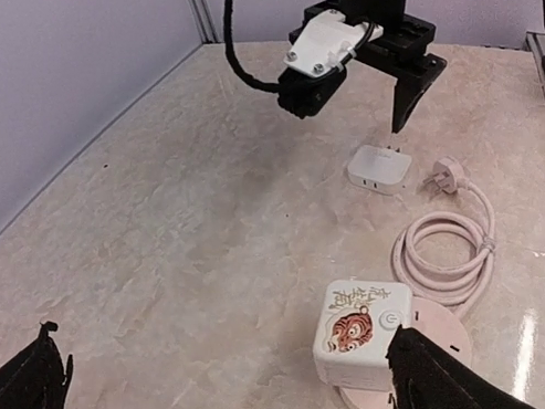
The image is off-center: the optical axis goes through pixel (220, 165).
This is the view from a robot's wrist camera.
Taking the camera as the origin, where is the white adapter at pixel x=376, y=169? Express it as x, y, z in m along x forward, y left, z up.
Answer:
(0.401, -0.168, -0.005)
